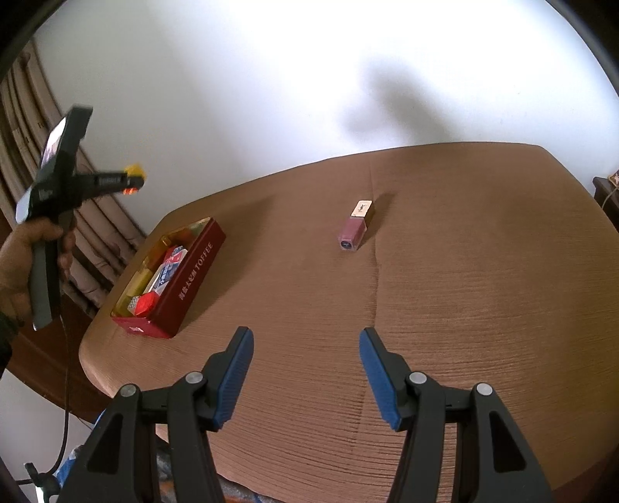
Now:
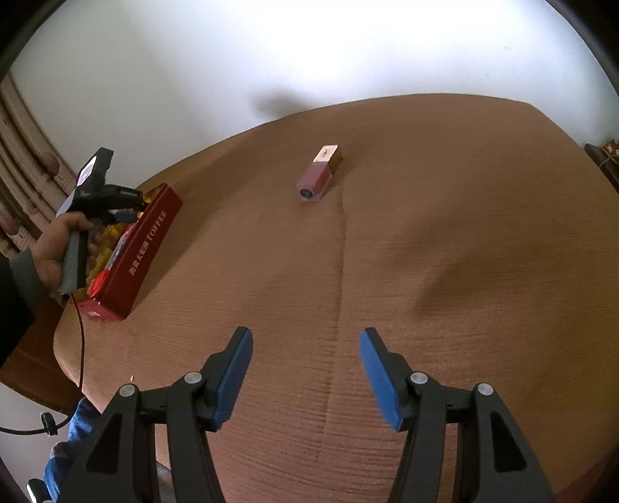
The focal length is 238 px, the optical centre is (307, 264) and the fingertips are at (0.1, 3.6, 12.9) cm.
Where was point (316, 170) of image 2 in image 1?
[354, 224]
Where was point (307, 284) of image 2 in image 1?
[346, 321]
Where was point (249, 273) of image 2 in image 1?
[294, 310]
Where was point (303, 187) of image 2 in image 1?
[344, 239]
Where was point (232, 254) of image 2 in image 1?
[279, 292]
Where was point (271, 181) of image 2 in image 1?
[312, 228]
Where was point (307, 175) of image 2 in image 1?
[346, 228]
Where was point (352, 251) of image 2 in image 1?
[383, 296]
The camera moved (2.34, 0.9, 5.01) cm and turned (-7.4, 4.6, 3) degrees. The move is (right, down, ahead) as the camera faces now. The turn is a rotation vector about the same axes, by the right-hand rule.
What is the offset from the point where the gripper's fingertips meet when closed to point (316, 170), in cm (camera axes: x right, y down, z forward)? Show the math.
Match in image 1: (354, 224)
Lens distortion: too large to triangulate
Depth by eye ≈ 25.2 cm
Right of the camera ≈ 1.1 cm
Down from the camera ≈ -10.6 cm
From the fingertips = (right, down, depth) - fingertips = (1.1, -10.6, 25.2) - (0.1, 3.6, 12.9) = (1.0, -14.2, 12.3) cm
Between the fingers? no
